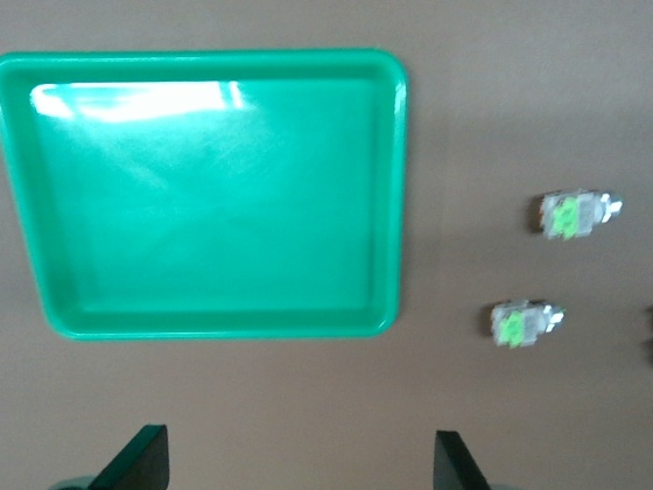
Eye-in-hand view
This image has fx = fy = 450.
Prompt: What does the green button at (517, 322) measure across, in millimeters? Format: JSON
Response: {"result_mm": 44}

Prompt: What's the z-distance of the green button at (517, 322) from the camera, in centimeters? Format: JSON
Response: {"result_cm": 44.0}

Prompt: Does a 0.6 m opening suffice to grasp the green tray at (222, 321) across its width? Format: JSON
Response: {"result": true}

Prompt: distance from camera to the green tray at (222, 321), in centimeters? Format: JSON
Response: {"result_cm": 44.7}

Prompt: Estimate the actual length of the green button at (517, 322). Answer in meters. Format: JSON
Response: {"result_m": 0.071}

